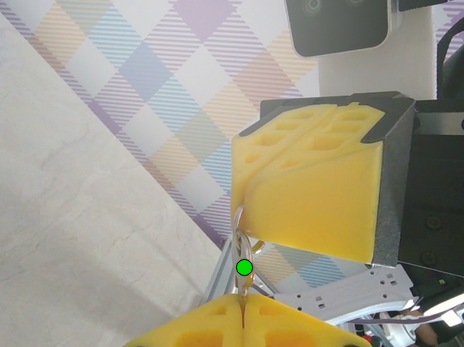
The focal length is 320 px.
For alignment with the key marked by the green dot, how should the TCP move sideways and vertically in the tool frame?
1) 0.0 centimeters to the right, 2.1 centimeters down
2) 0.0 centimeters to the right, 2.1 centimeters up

2) 0.0 centimeters to the right, 2.1 centimeters up

